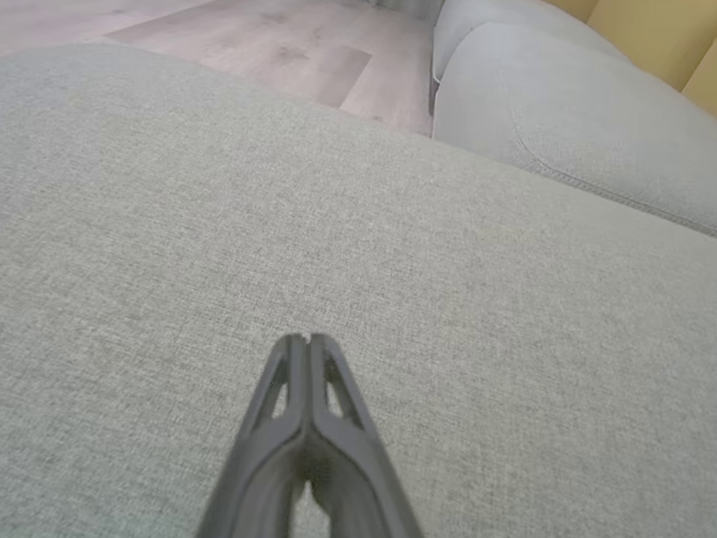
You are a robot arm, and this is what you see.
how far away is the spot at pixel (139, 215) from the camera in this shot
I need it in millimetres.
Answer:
Around 217 millimetres.
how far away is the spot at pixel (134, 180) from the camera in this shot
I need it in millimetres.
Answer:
Around 237 millimetres.
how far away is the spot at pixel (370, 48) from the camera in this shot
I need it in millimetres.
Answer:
Around 2354 millimetres.
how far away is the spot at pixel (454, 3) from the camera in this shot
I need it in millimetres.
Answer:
Around 2221 millimetres.
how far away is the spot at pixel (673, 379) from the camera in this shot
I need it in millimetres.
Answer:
Around 234 millimetres.
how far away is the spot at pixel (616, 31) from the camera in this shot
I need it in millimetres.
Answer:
Around 2115 millimetres.
